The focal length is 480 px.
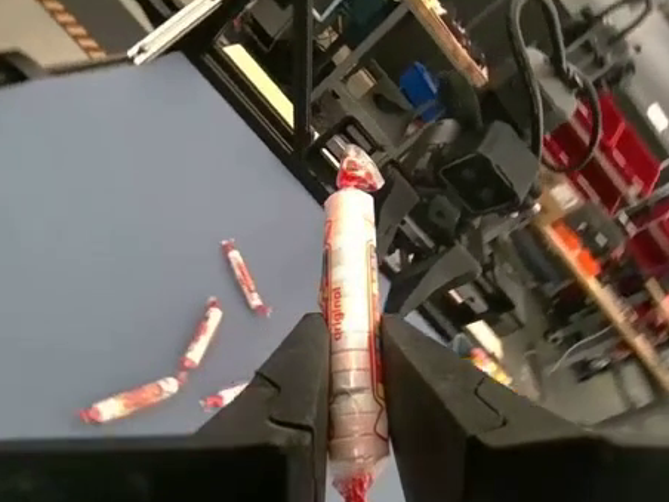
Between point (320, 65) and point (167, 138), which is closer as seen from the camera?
point (167, 138)

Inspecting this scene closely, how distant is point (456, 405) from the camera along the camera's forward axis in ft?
0.220

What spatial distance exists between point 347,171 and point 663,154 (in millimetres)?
4709

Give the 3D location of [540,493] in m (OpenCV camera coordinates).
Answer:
(0.019, 0.022, 0.045)

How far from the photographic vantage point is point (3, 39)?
0.419m

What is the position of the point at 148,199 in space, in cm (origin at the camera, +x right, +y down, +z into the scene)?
(-17.8, -5.0, 45.0)

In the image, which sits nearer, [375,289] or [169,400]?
[375,289]

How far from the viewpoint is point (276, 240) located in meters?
0.570

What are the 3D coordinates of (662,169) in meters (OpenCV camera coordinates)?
(2.628, -0.655, 3.977)

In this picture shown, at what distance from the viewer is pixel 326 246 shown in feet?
0.381

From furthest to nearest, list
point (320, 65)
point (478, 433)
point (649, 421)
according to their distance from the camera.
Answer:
point (649, 421) → point (320, 65) → point (478, 433)

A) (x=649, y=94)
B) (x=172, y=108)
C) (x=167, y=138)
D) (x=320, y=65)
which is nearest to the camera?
(x=167, y=138)

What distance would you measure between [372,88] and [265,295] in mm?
3081

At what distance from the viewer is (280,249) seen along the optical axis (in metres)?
0.566

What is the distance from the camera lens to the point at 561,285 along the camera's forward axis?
379.6 cm

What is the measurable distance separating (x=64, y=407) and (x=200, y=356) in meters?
0.112

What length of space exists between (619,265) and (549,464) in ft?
13.654

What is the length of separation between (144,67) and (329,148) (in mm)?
358

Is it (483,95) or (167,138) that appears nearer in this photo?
(483,95)

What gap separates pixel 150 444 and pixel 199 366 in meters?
0.377

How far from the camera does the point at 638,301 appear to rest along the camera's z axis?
3.717 meters

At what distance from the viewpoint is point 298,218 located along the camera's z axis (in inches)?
25.07

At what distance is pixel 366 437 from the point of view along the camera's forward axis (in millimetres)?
91
